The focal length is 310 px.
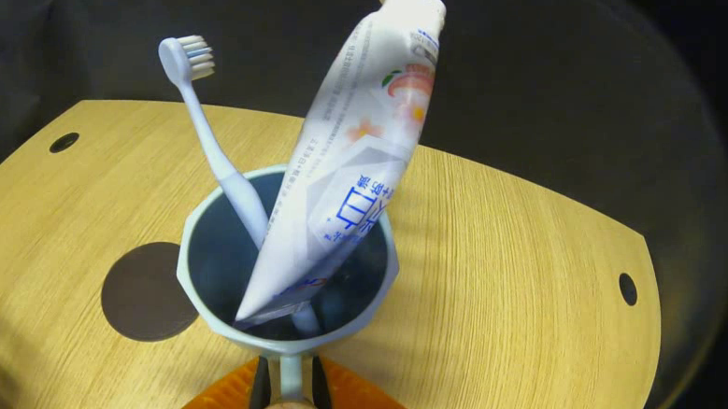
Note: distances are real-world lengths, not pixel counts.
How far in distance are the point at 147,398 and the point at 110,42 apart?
520 mm

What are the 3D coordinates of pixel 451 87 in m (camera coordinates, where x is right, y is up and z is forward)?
(0.102, 0.142, 0.292)

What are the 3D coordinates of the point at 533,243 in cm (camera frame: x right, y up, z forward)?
(18.8, -4.0, 28.5)

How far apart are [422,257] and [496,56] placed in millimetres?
235

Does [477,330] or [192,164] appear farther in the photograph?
[192,164]

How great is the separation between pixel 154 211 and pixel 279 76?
227mm

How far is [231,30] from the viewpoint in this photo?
266 millimetres

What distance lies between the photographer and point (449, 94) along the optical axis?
0.989ft

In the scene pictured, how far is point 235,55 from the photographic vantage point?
0.973ft

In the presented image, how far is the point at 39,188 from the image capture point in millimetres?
205

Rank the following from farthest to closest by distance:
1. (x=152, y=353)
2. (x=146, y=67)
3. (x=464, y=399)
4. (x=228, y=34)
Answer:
1. (x=146, y=67)
2. (x=228, y=34)
3. (x=464, y=399)
4. (x=152, y=353)

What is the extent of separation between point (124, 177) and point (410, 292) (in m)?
0.312

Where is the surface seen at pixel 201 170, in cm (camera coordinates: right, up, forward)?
(-16.2, 4.3, 27.0)

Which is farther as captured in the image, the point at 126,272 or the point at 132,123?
the point at 132,123

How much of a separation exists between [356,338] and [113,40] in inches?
21.03

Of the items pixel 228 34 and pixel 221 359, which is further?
pixel 228 34

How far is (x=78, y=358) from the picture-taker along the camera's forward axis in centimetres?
11.2

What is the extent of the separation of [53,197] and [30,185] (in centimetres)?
8.3

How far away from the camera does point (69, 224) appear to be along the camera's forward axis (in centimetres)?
18.7

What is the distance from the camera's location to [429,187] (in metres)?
0.310

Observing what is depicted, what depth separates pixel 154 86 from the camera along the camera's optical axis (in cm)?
34.3

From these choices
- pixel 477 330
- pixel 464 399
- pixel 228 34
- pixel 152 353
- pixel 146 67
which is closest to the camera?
pixel 152 353

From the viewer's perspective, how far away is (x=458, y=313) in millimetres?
214
